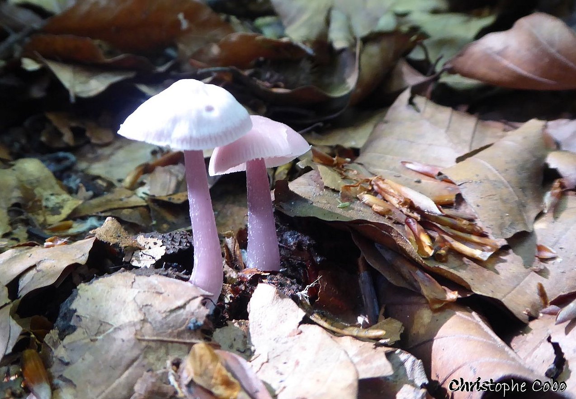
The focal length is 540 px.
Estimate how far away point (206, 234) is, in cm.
13.6
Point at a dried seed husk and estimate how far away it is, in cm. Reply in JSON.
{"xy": [461, 235], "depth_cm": 15.1}
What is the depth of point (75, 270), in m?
0.136
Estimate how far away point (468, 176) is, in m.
0.164
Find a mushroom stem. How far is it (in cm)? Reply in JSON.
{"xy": [203, 227], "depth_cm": 13.6}
